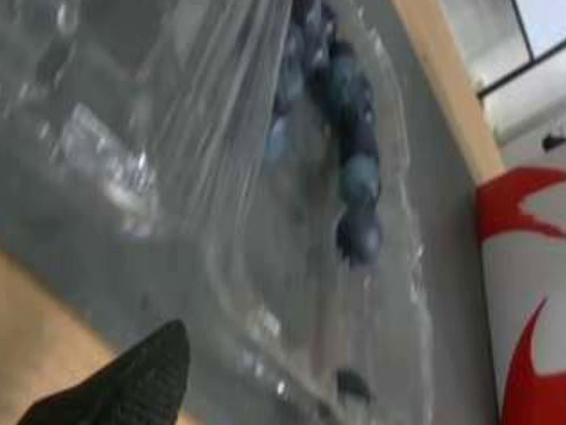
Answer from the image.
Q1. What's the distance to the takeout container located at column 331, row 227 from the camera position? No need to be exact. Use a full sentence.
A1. From the lens, the takeout container located at column 331, row 227 is about 27 cm away.

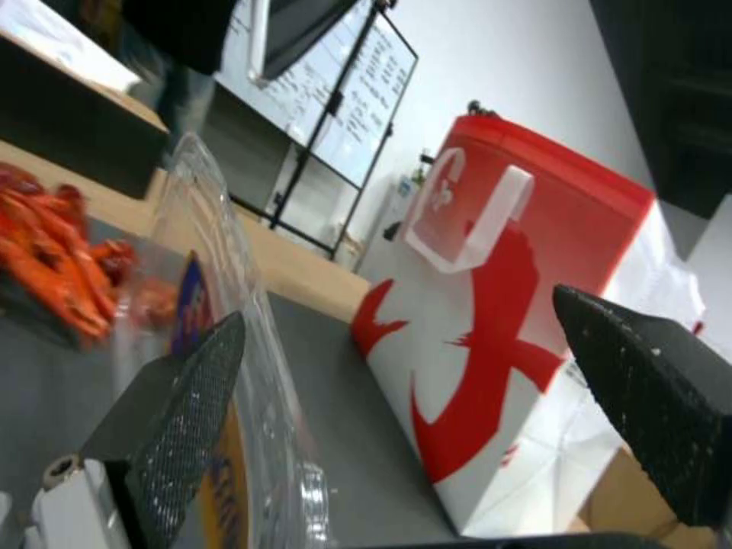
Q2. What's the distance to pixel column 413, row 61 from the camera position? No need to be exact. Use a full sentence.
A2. From the lens, pixel column 413, row 61 is about 272 cm away.

